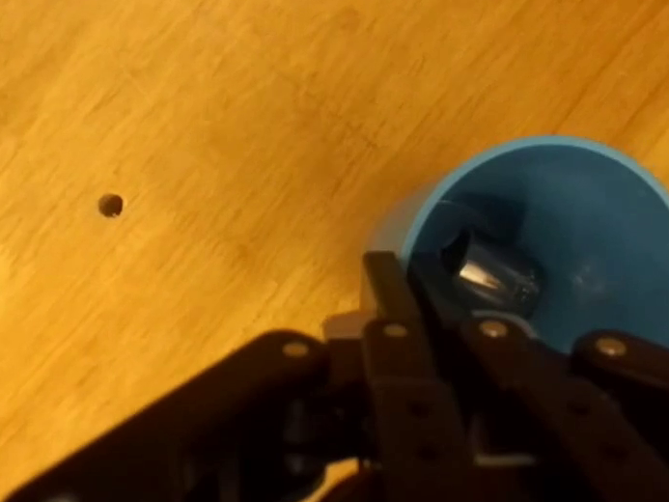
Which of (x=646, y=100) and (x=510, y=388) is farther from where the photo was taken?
(x=646, y=100)

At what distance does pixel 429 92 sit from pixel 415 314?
0.148 meters

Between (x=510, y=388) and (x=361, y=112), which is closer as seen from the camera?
(x=510, y=388)

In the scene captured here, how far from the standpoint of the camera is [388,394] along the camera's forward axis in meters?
0.102

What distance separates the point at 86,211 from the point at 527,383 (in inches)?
8.07

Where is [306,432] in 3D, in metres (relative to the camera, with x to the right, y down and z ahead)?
(-0.005, 0.031, 0.122)

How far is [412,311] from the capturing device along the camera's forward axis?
140mm

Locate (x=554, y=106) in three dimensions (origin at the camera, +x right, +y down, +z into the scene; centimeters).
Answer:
(8.1, -5.4, 26.8)

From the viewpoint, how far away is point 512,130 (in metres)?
0.268

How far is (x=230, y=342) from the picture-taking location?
26.9 centimetres

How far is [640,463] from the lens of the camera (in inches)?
3.56

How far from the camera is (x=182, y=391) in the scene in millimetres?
108

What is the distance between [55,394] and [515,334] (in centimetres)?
20.1

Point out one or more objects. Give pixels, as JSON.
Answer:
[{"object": "mug", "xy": [615, 240]}]

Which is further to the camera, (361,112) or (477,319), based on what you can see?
(361,112)

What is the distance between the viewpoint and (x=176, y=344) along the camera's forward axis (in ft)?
0.881

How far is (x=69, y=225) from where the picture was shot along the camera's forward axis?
0.267 meters

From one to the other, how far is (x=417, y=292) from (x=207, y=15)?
0.536 feet
